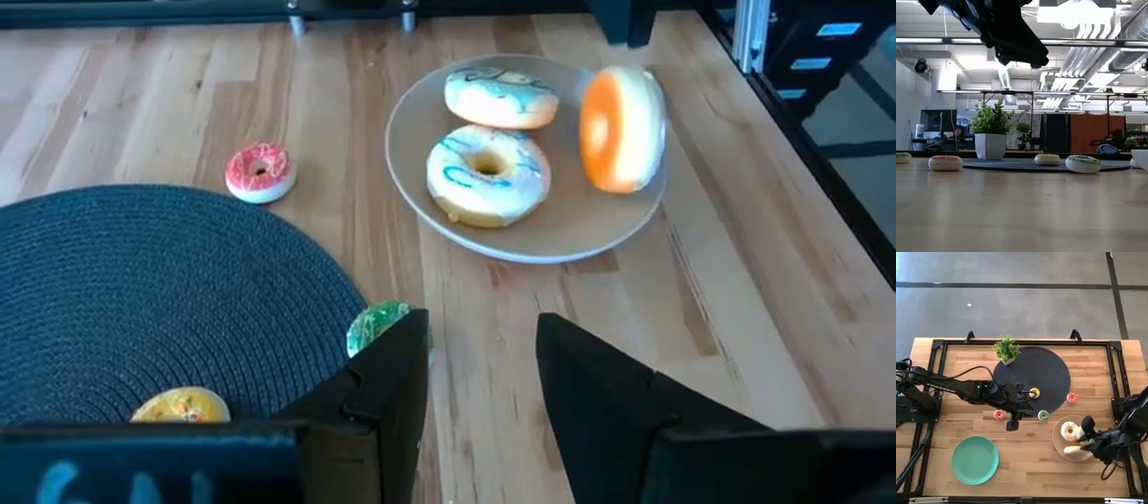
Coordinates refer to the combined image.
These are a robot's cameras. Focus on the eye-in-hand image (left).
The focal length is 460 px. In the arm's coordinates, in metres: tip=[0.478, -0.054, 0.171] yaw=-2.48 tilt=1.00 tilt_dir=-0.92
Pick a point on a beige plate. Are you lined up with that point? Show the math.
Beige plate: at (421, 184)
Spot straight below the gripper: (466, 478)
Gap right in the image ≈ -0.028 m
Gap up in the image ≈ 0.180 m
Image right, in the arm's axes = (cos(yaw), sin(yaw)) = (cos(-2.48), sin(-2.48)) = (-0.789, -0.614)
Image up, in the arm's axes = (-sin(yaw), cos(yaw)) = (0.614, -0.789)
Move = gap right × image right + gap up × image up = -0.028 × (-0.789, -0.614) + 0.180 × (0.614, -0.789) = (0.133, -0.125) m
Target = tip + move = (0.478, -0.054) + (0.133, -0.125) = (0.611, -0.179) m
Length of the move = √(0.133² + (-0.125)²) = 0.183 m
Lined up (within 0.02 m)? 0.183 ≥ 0.02, so no
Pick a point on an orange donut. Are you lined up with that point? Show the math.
Orange donut: at (619, 129)
Spot straight below the gripper: (466, 478)
Gap right in the image ≈ 0.098 m
Gap up in the image ≈ 0.187 m
Image right, in the arm's axes = (cos(yaw), sin(yaw)) = (cos(-2.48), sin(-2.48)) = (-0.789, -0.614)
Image up, in the arm's axes = (-sin(yaw), cos(yaw)) = (0.614, -0.789)
Move = gap right × image right + gap up × image up = 0.098 × (-0.789, -0.614) + 0.187 × (0.614, -0.789) = (0.037, -0.208) m
Target = tip + move = (0.478, -0.054) + (0.037, -0.208) = (0.515, -0.262) m
Length of the move = √(0.037² + (-0.208)²) = 0.211 m
Lined up (within 0.02 m)? 0.211 ≥ 0.02, so no
